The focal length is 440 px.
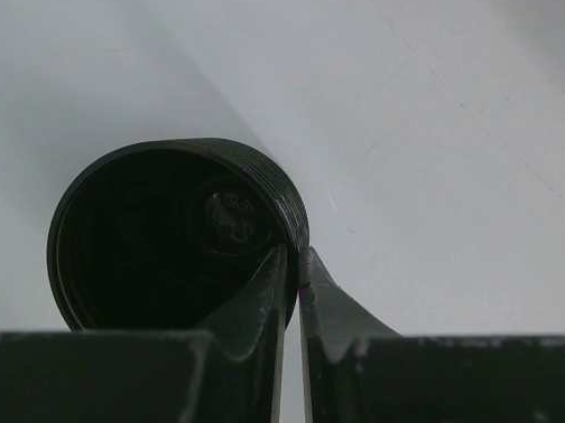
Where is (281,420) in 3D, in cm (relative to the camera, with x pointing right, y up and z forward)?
(0.0, -15.1, 31.8)

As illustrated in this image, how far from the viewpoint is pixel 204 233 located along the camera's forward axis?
24.2 cm

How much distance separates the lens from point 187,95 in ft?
0.918

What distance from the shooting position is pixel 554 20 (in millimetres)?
258

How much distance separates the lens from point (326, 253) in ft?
0.962

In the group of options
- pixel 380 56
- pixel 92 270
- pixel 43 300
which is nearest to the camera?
pixel 92 270

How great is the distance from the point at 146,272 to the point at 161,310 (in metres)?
0.020

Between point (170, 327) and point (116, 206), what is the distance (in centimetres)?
5.6

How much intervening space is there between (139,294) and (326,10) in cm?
19.7

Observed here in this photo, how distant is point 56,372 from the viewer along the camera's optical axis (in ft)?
0.110

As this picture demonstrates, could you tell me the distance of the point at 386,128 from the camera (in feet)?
0.905

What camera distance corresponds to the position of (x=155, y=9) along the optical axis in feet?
0.890

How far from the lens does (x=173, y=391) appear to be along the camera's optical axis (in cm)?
3.4

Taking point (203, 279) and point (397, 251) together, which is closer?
point (203, 279)

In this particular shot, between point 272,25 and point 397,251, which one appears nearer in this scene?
point 272,25

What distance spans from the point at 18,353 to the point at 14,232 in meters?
0.316

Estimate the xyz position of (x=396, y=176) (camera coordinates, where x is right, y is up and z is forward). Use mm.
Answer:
(74, 23, 281)

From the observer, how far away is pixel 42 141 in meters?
0.292

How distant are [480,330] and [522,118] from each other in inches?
5.71

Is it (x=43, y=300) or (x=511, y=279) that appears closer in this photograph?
(x=511, y=279)

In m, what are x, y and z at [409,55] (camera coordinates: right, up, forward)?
(0.079, 0.097, 0.267)

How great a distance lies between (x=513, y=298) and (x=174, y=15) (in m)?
0.289

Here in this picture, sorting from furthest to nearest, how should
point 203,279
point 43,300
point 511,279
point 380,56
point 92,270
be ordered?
point 43,300
point 511,279
point 380,56
point 203,279
point 92,270
